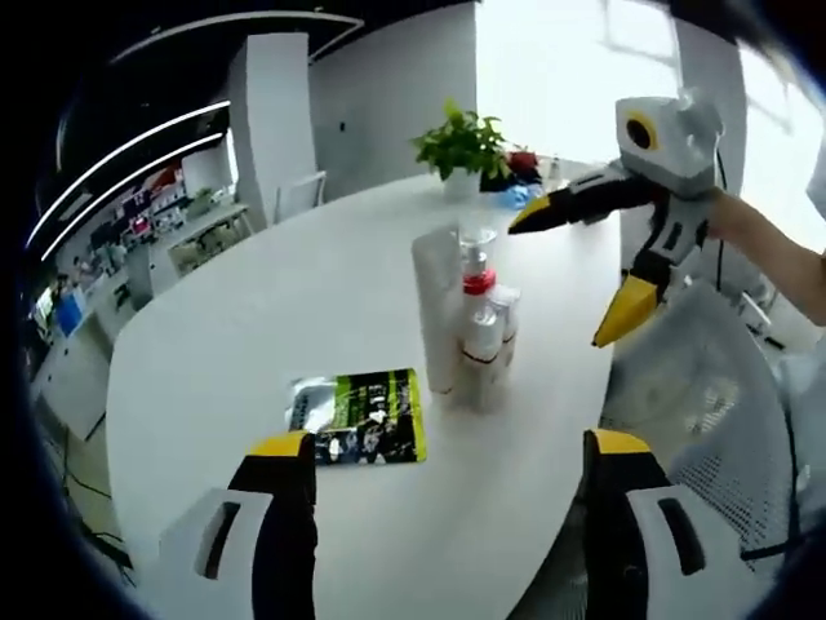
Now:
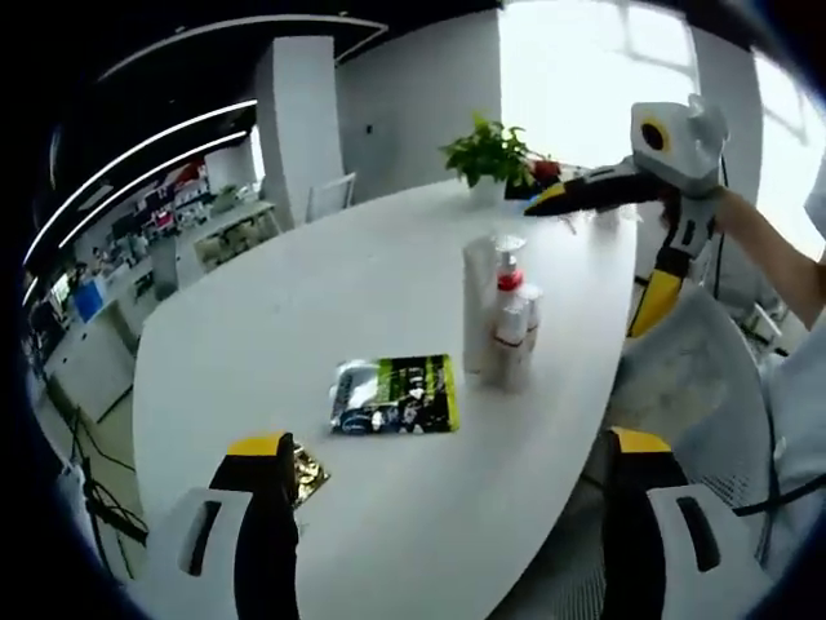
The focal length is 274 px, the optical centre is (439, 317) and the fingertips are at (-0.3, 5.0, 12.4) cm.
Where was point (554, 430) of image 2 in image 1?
[538, 457]
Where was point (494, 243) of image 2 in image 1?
[458, 236]
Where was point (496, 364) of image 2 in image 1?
[467, 382]
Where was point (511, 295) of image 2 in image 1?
[481, 300]
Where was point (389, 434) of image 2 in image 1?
[348, 465]
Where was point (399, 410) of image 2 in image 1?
[358, 436]
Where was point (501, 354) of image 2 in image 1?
[472, 371]
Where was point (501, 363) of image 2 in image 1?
[473, 381]
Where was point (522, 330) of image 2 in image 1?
[495, 342]
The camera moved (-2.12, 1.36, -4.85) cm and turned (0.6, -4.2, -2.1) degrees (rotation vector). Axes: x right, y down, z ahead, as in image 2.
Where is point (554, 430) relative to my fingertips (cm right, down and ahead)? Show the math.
In image 1: (538, 457)
Lens distortion: too large to triangulate
Estimated depth ~ 27.0 cm
Right of the camera ~ 12.9 cm
Down from the camera ~ 12.7 cm
Offset = (right, down, depth) - fingertips = (12.9, 12.7, 27.0) - (-0.3, 5.0, 12.4) = (13.2, 7.7, 14.6) cm
Would closing now pinch that exact spot? no
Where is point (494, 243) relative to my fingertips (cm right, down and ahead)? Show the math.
In image 1: (458, 236)
Lens distortion: too large to triangulate
Estimated depth ~ 25.2 cm
Right of the camera ~ 5.3 cm
Down from the camera ~ -7.1 cm
Offset = (right, down, depth) - fingertips = (5.3, -7.1, 25.2) - (-0.3, 5.0, 12.4) = (5.6, -12.1, 12.8) cm
Would closing now pinch that exact spot? no
